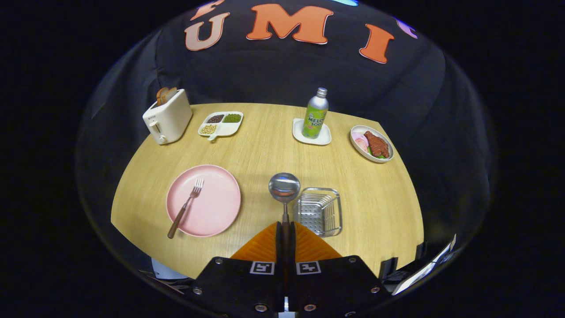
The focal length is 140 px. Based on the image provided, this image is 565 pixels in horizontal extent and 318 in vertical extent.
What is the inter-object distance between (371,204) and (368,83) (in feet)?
2.094

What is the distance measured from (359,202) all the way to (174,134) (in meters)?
0.640

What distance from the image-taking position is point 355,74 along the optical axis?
0.491 metres

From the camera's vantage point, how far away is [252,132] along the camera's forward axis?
47.8cm

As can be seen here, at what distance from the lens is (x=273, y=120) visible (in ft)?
1.750

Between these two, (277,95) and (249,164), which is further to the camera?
(277,95)

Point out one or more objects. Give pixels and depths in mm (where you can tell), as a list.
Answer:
- fork (185, 207): 263 mm
- wire cutlery holder (319, 211)
- spoon (284, 187)
- tabletop (265, 145): 442 mm
- soda bottle (316, 114): 383 mm
- pink plate (212, 207): 295 mm

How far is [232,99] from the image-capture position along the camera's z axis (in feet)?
2.261

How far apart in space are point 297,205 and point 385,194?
279 mm

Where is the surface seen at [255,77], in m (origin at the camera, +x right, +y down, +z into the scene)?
(-0.147, -0.489, 0.568)

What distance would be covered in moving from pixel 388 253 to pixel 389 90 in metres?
0.818

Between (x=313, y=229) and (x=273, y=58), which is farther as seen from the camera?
(x=273, y=58)

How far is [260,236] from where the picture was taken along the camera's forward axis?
0.109 metres

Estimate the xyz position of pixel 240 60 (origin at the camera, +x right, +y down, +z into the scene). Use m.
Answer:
(-0.214, -0.566, 0.482)

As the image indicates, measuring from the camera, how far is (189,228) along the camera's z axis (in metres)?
0.244

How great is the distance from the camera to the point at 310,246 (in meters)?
0.093

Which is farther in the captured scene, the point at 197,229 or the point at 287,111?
the point at 287,111

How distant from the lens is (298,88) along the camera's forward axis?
60.7 centimetres
